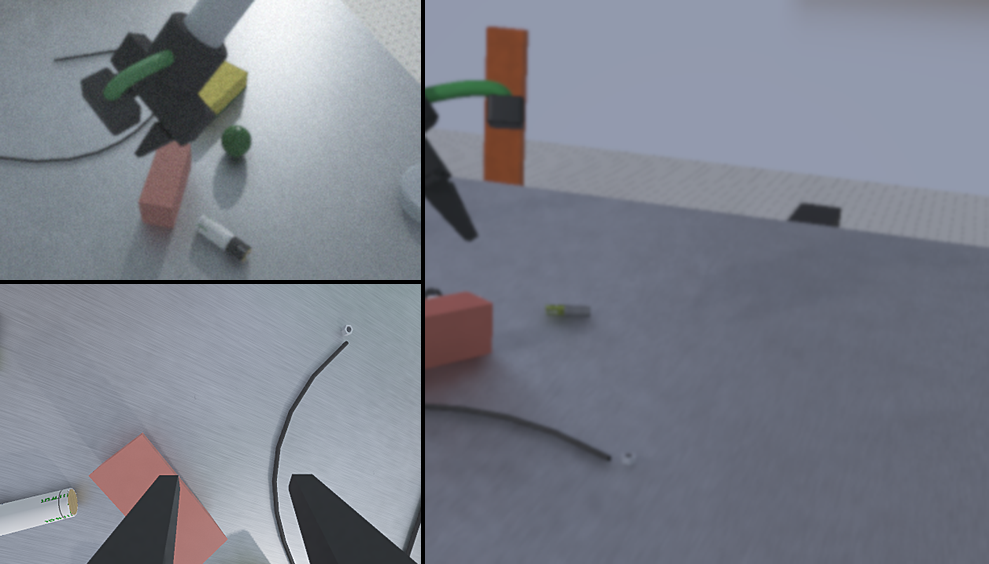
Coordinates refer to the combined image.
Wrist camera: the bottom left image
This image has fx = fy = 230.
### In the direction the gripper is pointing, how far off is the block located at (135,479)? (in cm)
3.7 cm

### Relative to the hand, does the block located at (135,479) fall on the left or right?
Left

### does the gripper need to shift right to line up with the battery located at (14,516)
No

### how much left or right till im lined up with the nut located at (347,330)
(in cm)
Right by 14.2 cm

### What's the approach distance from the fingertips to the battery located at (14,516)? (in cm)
2.5 cm

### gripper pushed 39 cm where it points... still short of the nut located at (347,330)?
No

